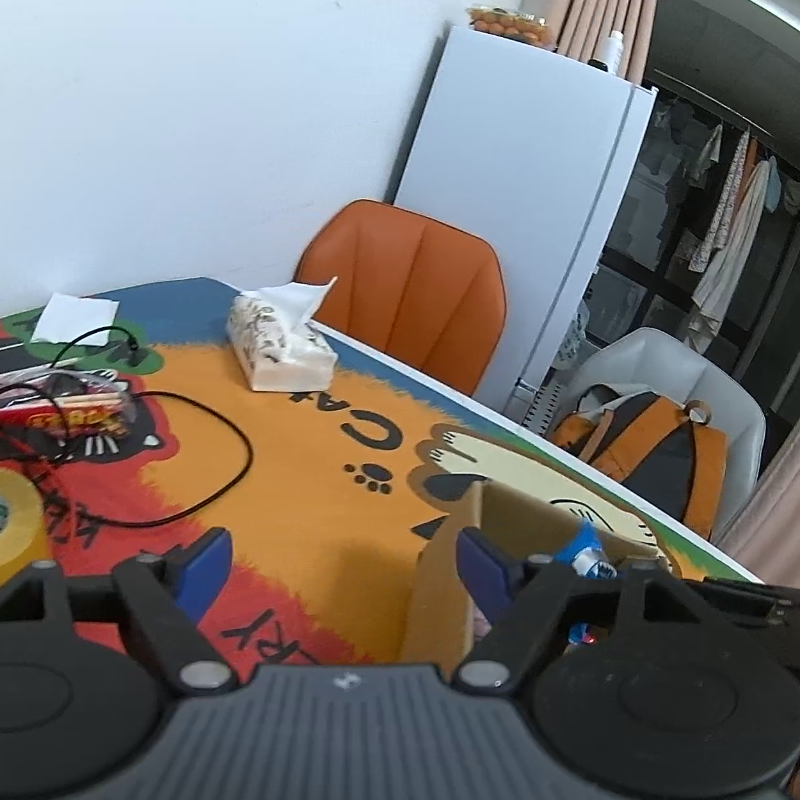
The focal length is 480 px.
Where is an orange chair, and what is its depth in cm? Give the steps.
Pixel: (409, 284)
Edges: (313, 237), (502, 331)
Size in pixels = √((502 - 313)² + (331 - 237)²) = 211 px
Real size ≈ 46.5 cm
Distance from the camera = focal length · real size / size in pixels = 480 · 46.5 / 211 = 105.8 cm
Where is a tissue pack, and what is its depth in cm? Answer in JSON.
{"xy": [281, 348], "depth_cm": 46.6}
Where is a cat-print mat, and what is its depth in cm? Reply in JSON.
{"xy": [300, 444], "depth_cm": 43.4}
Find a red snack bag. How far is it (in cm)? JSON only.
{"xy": [31, 406], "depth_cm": 30.2}
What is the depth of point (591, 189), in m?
0.905
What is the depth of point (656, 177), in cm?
249.1
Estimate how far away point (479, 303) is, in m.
1.021
